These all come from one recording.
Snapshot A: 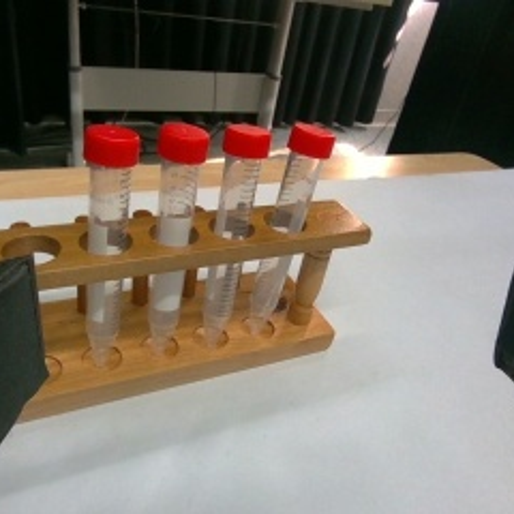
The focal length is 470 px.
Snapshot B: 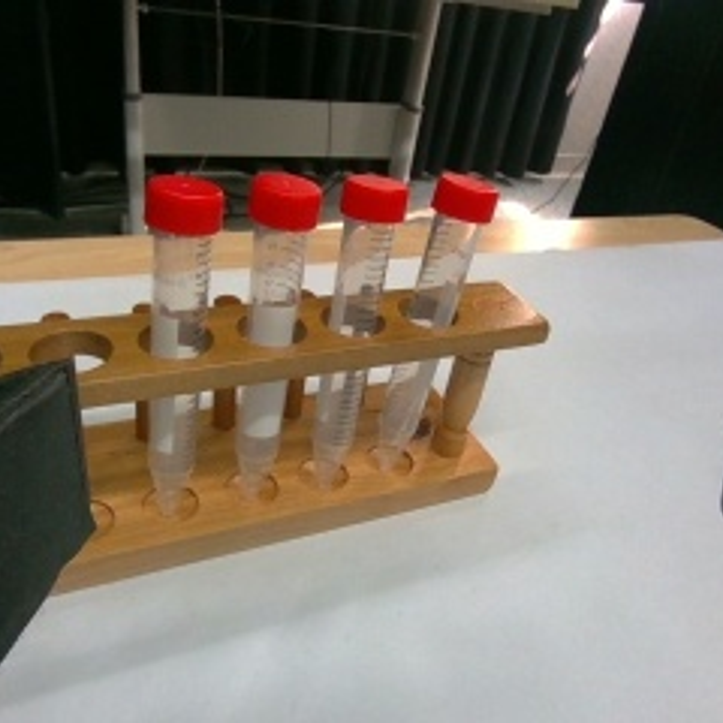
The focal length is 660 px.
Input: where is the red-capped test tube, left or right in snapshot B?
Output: left
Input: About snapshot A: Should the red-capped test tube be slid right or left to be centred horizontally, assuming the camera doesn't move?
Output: right
